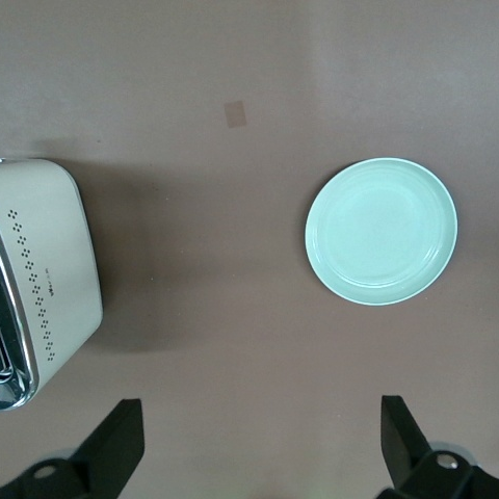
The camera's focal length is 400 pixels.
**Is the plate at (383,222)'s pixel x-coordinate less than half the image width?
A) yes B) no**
B

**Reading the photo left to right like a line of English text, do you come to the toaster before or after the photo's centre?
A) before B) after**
A

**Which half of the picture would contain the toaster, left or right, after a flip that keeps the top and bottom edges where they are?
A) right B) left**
A

